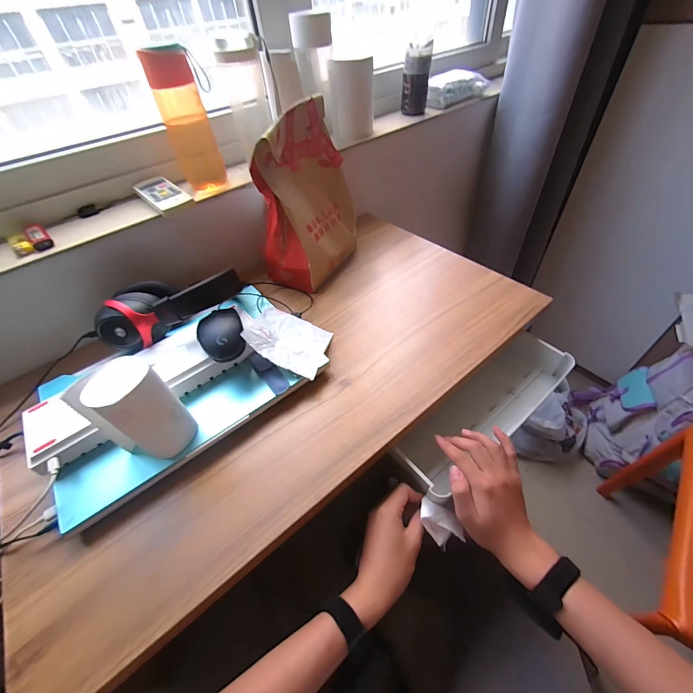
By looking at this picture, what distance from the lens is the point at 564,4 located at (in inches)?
26.34

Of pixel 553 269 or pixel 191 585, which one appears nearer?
pixel 191 585

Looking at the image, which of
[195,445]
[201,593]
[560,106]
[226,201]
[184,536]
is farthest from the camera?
[560,106]

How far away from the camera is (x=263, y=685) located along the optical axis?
0.917 feet

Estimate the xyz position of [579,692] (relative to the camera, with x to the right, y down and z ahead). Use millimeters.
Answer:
(290, 430, 403)

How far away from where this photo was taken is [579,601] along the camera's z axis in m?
0.33

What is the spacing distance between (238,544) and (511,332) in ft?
1.56

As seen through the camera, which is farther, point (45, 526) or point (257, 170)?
point (257, 170)

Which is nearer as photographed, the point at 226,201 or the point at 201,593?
the point at 201,593

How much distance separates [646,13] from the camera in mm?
753

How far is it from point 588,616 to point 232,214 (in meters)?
0.74

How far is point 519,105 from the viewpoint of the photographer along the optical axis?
0.83 meters

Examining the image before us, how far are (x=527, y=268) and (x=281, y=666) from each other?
52.24 inches

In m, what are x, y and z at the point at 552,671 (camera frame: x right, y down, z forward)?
(0.258, 0.408, 0.406)

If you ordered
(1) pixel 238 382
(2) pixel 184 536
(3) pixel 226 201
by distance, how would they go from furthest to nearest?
1. (3) pixel 226 201
2. (1) pixel 238 382
3. (2) pixel 184 536

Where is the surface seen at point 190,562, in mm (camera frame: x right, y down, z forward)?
(-161, 224, 335)

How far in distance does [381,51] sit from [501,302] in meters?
0.68

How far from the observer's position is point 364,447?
1.339 feet

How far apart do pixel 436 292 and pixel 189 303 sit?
0.41 meters

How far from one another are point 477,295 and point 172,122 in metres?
0.57

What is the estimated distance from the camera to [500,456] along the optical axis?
0.41 metres

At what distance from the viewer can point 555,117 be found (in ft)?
2.59

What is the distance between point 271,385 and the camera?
1.488 feet
